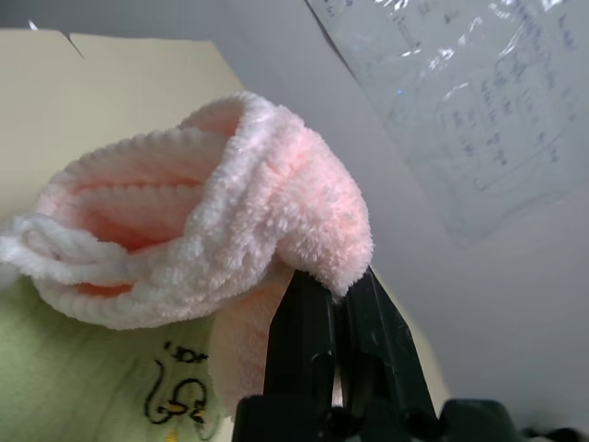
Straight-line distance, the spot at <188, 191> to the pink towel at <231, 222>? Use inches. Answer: 1.3 inches.
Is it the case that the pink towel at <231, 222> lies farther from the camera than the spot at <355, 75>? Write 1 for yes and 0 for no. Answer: 0
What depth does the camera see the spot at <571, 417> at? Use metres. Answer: 1.795 metres.
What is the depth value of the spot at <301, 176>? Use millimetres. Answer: 95 millimetres.
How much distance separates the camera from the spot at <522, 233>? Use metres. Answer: 1.349 metres.
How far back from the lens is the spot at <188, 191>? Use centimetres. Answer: 11.9 centimetres.
